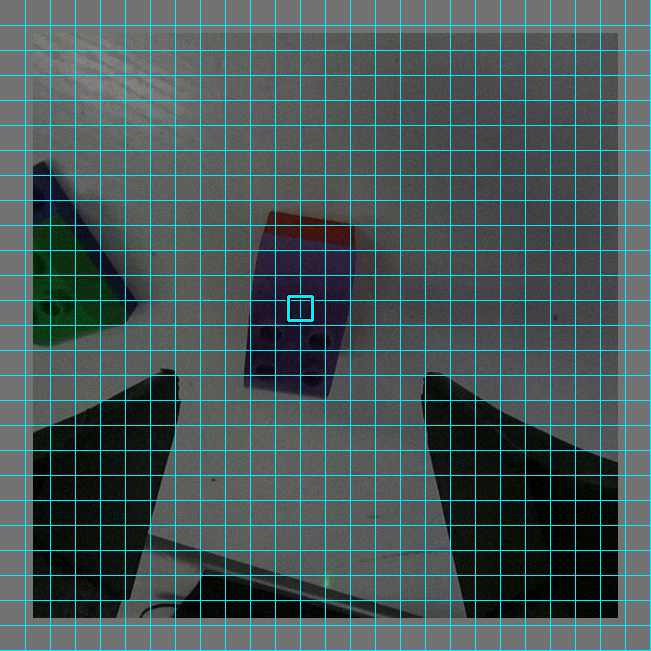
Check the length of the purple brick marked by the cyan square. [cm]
5.2 centimeters

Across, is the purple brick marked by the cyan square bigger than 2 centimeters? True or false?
true

